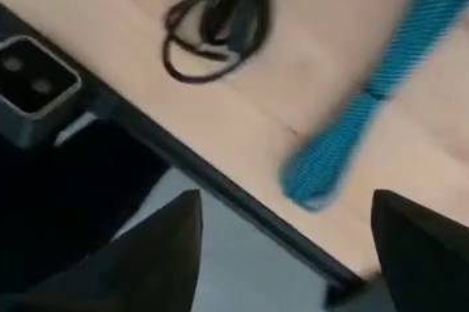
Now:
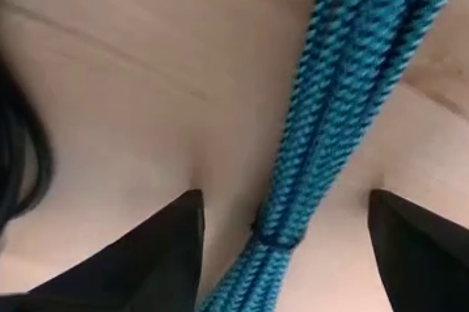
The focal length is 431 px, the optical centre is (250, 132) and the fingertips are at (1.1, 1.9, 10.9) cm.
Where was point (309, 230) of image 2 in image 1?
[398, 95]
